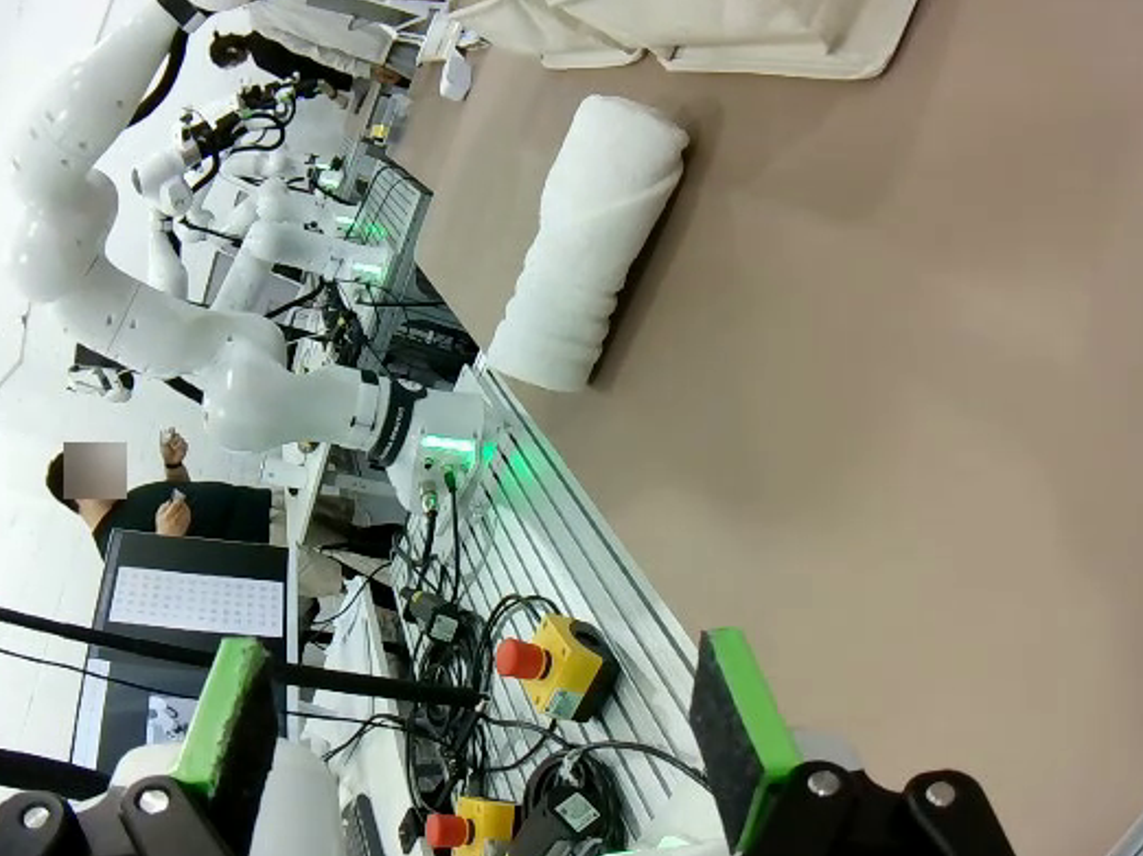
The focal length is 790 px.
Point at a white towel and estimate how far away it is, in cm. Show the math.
Position in the image: (590, 235)
Endpoints: (524, 381), (645, 105)
Size in pixels = √((645 - 524)² + (381 - 105)²) = 301 px
Actual size ≈ 21.9 cm
Depth = focal length × actual size / size in pixels = 790 × 21.9 / 301 = 57.5 cm
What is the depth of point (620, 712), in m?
0.703
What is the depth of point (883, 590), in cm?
30.9
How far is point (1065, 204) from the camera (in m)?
0.253
